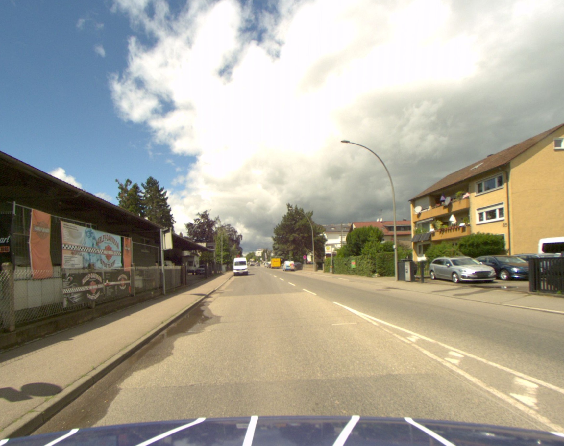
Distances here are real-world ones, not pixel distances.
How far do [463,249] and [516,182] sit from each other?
21.5 feet

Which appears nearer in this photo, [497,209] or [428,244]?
[497,209]

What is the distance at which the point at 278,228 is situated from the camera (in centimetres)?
5883

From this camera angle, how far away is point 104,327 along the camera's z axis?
717 centimetres

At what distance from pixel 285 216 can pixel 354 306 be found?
46365 millimetres

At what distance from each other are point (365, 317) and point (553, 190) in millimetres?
28474

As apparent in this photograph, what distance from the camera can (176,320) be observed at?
329 inches

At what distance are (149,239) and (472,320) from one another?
26798 mm

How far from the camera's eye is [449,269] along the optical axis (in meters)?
18.4

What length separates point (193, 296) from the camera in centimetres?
1483

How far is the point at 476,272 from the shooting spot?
55.1ft

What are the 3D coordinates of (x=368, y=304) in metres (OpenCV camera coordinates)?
(3.21, 3.09, 11.29)

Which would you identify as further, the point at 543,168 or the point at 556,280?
the point at 543,168

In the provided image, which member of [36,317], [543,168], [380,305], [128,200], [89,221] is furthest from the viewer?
[128,200]

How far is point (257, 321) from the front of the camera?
845 centimetres

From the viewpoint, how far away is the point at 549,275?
442 inches

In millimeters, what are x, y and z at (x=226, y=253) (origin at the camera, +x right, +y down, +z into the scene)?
(-11996, 6560, 62330)

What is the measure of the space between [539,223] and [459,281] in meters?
15.6

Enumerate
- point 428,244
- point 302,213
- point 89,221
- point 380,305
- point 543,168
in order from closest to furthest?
point 380,305
point 89,221
point 543,168
point 428,244
point 302,213

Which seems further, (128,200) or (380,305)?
(128,200)

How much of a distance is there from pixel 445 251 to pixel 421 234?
26.5 feet

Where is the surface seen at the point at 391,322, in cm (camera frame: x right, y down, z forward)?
(287, 263, 792)

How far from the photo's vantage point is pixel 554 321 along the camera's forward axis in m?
8.17
